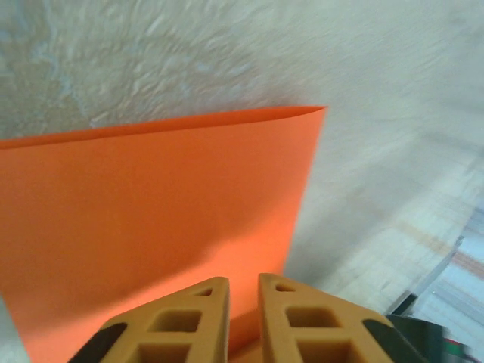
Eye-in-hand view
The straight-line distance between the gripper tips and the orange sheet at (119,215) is four centimetres.
